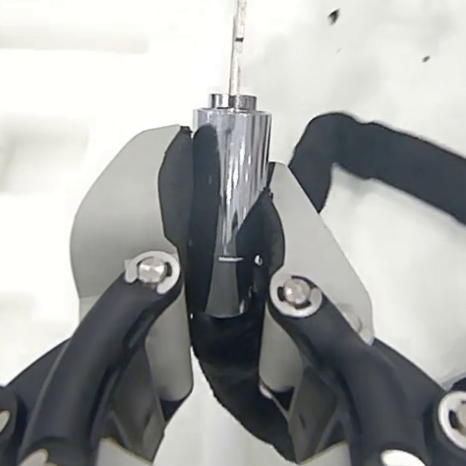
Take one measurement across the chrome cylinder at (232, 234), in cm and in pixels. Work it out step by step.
Physical size ≈ 5.2 cm
Edges: (232, 96), (232, 316)
Size in pixels = 316 - 96 = 220 px
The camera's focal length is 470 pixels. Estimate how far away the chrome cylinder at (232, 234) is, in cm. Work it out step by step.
Distance = focal length * physical size / size in pixels = 470 * 5.2 / 220 = 11.1 cm
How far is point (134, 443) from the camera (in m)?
0.080
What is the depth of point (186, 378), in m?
0.098
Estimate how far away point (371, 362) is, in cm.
7.7
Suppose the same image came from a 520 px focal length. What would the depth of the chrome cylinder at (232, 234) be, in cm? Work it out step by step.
Distance = focal length * physical size / size in pixels = 520 * 5.2 / 220 = 12.3 cm
